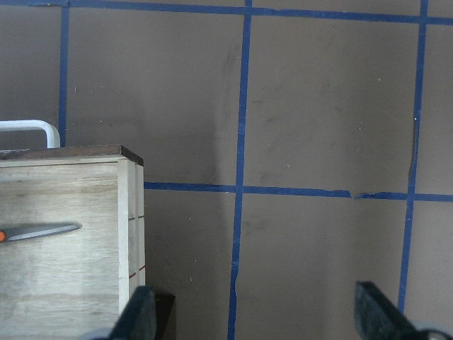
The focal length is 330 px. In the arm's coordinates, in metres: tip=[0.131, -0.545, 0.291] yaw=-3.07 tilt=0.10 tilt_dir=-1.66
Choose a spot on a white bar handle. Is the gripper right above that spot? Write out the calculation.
White bar handle: at (7, 125)
Where the gripper would land: (235, 212)
Error right in the picture ≈ -0.223 m
Error up in the picture ≈ 0.106 m
Picture right, in the arm's axes = (cos(yaw), sin(yaw)) = (cos(-3.07), sin(-3.07)) = (-0.997, -0.072)
Picture up, in the arm's axes = (-sin(yaw), cos(yaw)) = (0.072, -0.997)
Move = error right * picture right + error up * picture up = -0.223 * (-0.997, -0.072) + 0.106 * (0.072, -0.997) = (0.230, -0.090) m
Goal = tip + move = (0.131, -0.545) + (0.230, -0.090) = (0.361, -0.635) m
Distance to move = sqrt(0.230^2 + (-0.090)^2) = 0.247 m
Lined up (within 0.02 m)? 0.247 >= 0.02, so no
